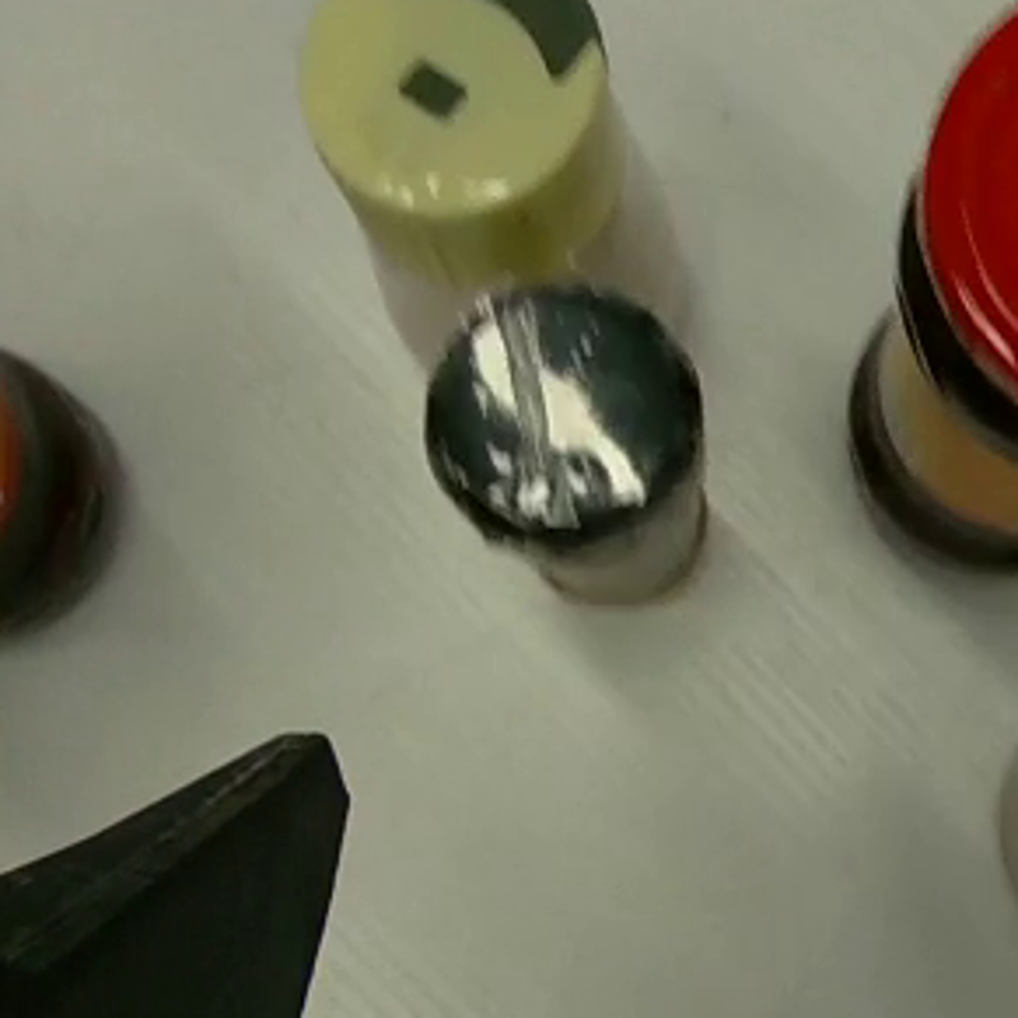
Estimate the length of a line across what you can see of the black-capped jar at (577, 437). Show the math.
Physical span ≈ 4.0 cm
Edge pixels: (425, 437), (701, 437)
Apparent span = 701 - 425 = 276 px
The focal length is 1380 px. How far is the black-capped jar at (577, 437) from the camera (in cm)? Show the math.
Depth = focal length × physical span / apparent span = 1380 × 4.0 / 276 = 20.0 cm
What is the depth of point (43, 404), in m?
0.281
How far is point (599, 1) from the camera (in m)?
0.319
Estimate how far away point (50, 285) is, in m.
0.311
